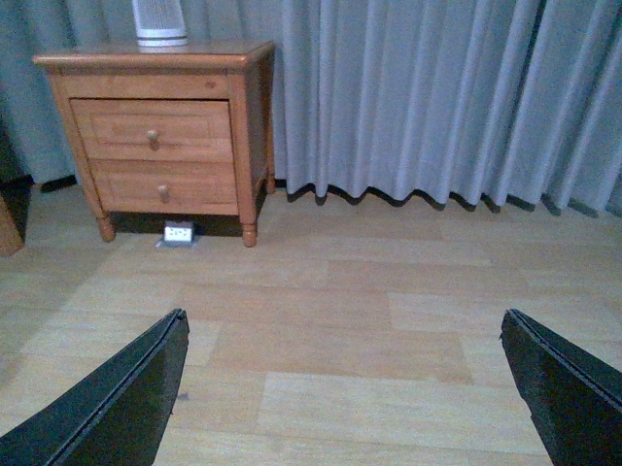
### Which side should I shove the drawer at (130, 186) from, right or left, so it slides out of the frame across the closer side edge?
right

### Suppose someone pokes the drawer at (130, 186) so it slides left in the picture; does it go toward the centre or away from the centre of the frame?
away from the centre

